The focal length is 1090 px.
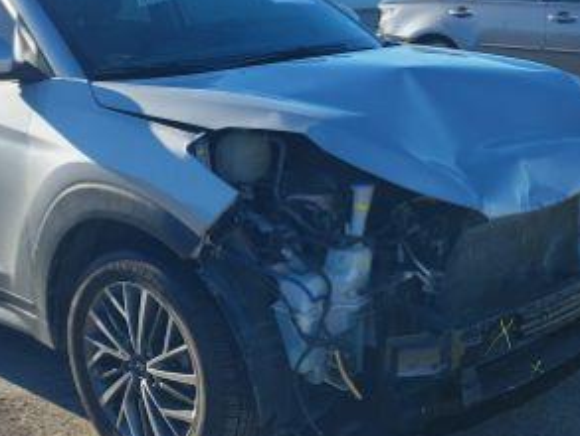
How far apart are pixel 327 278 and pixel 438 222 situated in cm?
44

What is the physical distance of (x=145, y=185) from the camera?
3465 millimetres

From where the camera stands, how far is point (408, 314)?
3.44 meters

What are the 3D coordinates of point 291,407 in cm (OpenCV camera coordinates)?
(0, 59, 340)

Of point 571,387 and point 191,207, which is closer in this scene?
point 191,207

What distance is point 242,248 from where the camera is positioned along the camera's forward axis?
11.2 ft

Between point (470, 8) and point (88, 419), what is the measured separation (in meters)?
7.84

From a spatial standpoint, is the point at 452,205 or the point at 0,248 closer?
the point at 452,205

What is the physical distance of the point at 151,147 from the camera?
351 centimetres

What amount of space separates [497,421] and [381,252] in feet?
3.62

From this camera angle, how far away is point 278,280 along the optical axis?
3.33 metres

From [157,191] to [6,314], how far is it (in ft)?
3.66

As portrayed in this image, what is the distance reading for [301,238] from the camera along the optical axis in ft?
11.3

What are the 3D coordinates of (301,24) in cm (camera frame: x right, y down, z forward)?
(5, -83, 468)

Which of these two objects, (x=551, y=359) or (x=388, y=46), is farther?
(x=388, y=46)

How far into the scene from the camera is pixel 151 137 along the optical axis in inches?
139

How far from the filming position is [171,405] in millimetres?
3642

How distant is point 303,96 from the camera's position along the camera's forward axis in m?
3.55

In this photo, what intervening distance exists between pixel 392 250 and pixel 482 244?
12.0 inches

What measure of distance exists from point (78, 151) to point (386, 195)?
1.06 meters

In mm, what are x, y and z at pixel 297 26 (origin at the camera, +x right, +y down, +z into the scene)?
(31, -811, 4643)
